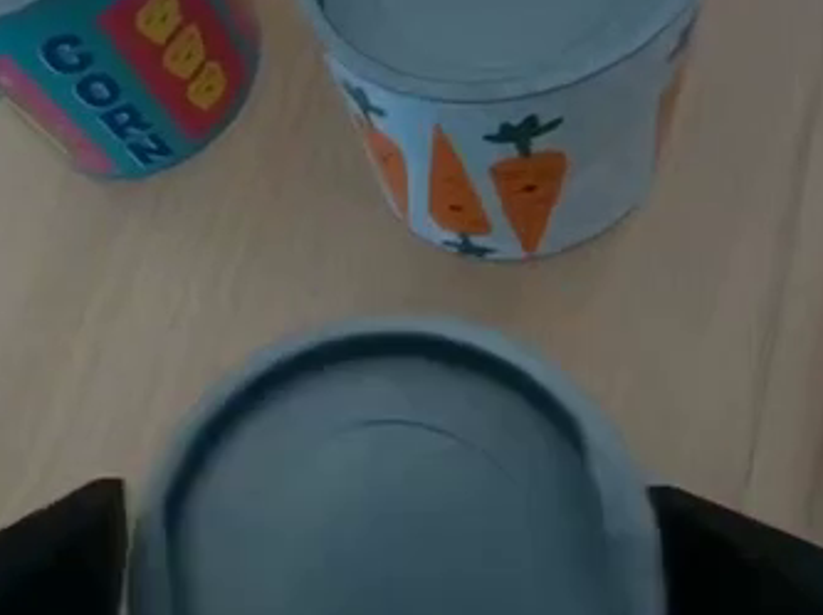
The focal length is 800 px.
[request] If the gripper were moved to the right, would it end up farther from the carrot-print can @ (x=515, y=72)? Yes or no?
[reply] No.
[request] In which vertical direction within the image would the gripper move toward the carrot-print can @ (x=515, y=72)?
[reply] up
[request] As seen in the frame, should the carrot-print can @ (x=515, y=72) be carried up or down to reach the grey-topped can @ (x=394, y=564)?
[reply] down
[request] Does pushing the gripper 0.012 meters ahead make its fingertips undershoot the carrot-print can @ (x=515, y=72)? Yes or no?
[reply] Yes.
